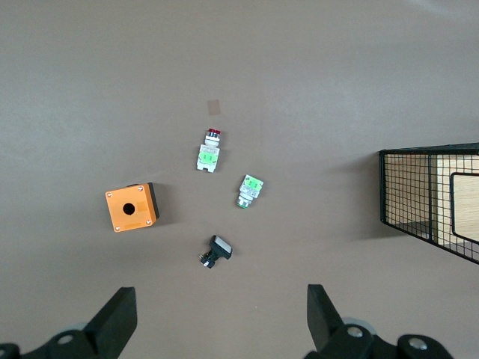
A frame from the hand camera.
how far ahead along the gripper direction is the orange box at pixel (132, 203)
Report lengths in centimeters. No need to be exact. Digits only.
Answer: 37
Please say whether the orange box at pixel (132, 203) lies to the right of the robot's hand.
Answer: no
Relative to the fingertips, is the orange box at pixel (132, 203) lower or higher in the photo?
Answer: higher
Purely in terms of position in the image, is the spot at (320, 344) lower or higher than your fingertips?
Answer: lower
